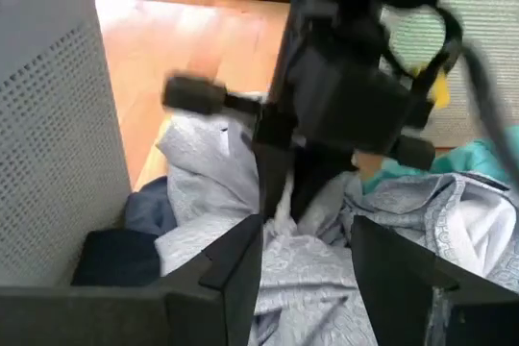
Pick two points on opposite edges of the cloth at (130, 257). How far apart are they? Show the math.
Real size ≈ 5.2 cm
Opposite edges: (80, 257), (159, 257)
Size in pixels = 159 − 80 = 79 px
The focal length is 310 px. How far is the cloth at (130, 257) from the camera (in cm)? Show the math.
Distance from the camera = focal length × real size / size in pixels = 310 × 5.2 / 79 = 20.4 cm
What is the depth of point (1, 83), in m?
0.116
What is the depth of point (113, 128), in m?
0.213
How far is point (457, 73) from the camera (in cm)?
28.0
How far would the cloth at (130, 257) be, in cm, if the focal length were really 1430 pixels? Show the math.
Distance from the camera = focal length × real size / size in pixels = 1430 × 5.2 / 79 = 94.1 cm
